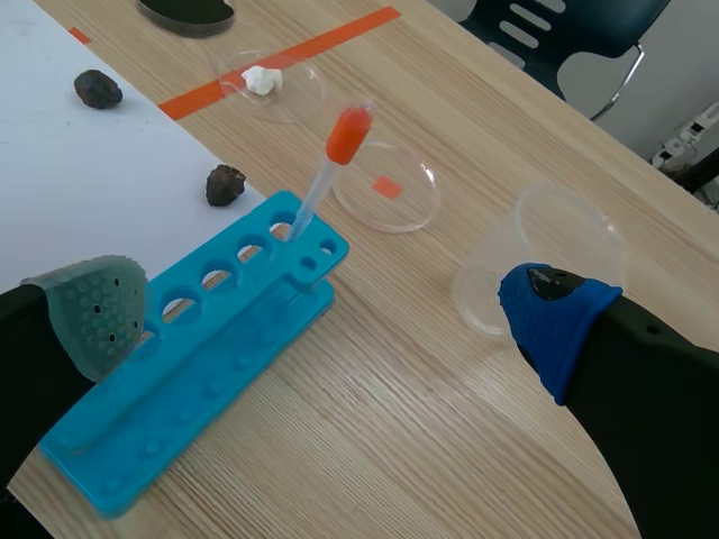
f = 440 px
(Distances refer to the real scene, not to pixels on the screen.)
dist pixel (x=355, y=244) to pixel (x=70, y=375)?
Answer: About 245 mm.
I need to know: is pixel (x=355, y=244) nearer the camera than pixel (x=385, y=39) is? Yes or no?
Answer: Yes.
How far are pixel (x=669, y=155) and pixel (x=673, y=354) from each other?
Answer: About 1879 mm.
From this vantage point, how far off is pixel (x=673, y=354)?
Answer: About 67 mm.
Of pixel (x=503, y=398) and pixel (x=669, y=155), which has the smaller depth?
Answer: Pixel (x=503, y=398).
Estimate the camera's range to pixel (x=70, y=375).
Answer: About 88 mm.
